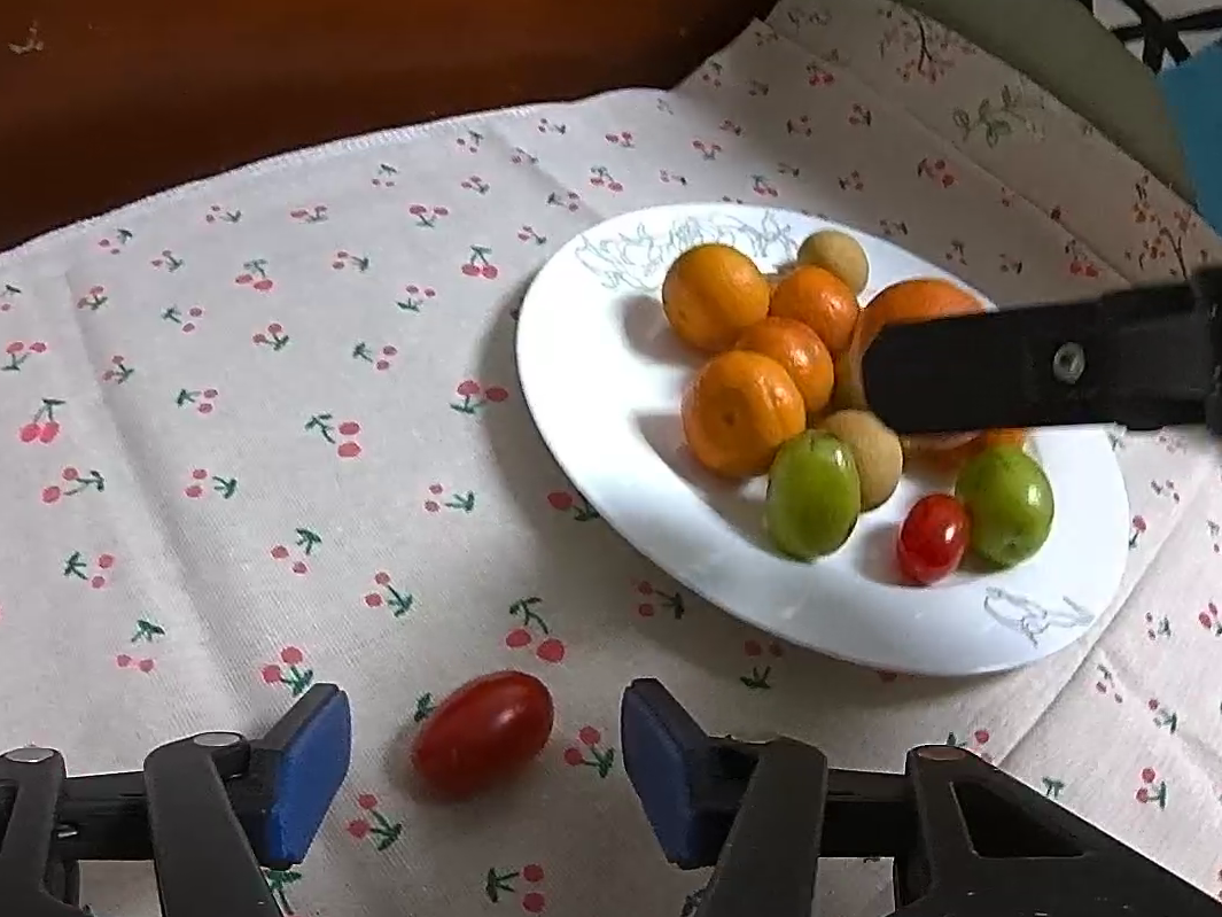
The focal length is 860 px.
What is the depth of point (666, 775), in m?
0.11
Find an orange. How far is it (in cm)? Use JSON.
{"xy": [741, 409], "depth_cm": 21.1}
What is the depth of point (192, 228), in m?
0.29
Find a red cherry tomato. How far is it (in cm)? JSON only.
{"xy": [492, 724], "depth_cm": 16.5}
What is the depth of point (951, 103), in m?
0.33
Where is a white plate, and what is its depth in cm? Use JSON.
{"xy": [601, 362], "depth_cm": 25.0}
